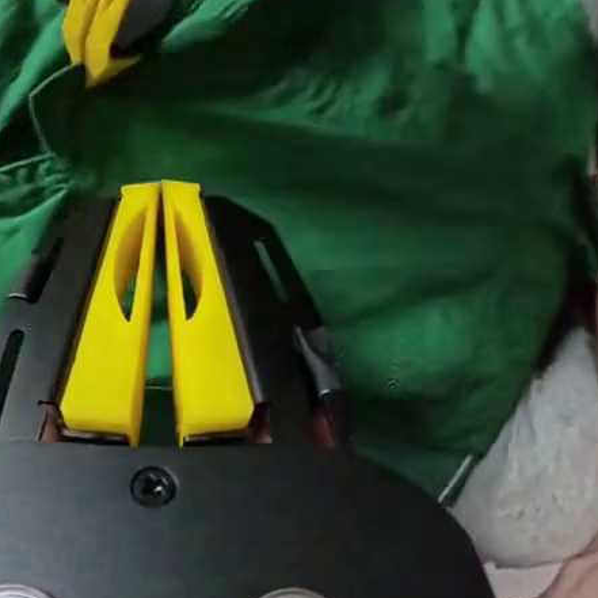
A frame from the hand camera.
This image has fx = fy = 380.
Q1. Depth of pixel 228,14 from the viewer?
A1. 213 mm

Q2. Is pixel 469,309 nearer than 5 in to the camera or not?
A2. No

